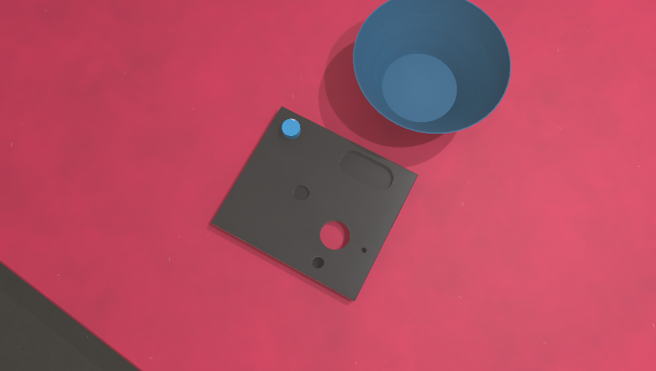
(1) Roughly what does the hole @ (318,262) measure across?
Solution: 1 centimeter
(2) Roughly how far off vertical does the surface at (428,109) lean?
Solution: 90 deg
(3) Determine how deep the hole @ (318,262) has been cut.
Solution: 1 centimeter
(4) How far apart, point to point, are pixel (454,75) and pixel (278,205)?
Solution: 20 centimeters
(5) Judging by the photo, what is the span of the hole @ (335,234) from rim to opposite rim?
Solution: 3 centimeters
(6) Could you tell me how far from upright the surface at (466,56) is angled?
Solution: 32 deg
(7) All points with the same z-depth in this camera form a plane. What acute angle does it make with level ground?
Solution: 14 deg
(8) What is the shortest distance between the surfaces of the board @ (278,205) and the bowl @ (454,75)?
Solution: 3 centimeters
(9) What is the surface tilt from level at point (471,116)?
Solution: 61 deg
